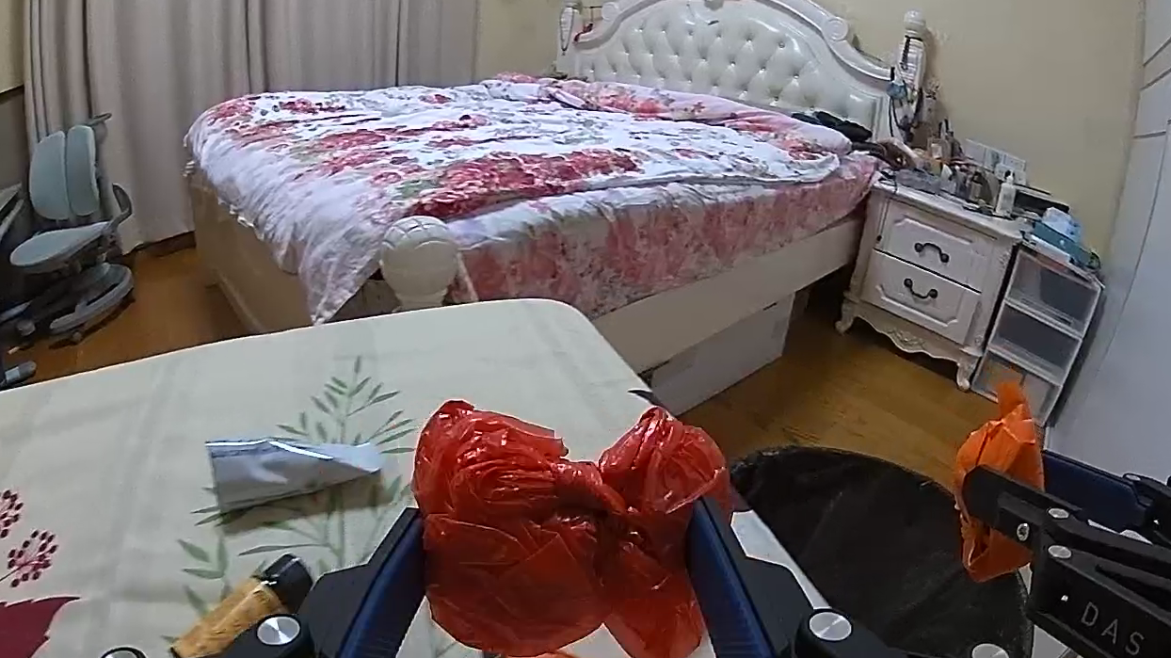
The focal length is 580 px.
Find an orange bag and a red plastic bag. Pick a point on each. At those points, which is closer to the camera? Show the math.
Orange bag: at (1007, 443), depth ≈ 15.2 cm
Red plastic bag: at (541, 549), depth ≈ 10.5 cm
Comparison: 10.5 < 15.2
Answer: red plastic bag
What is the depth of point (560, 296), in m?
0.866
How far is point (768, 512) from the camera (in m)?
0.433
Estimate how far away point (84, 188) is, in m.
1.673
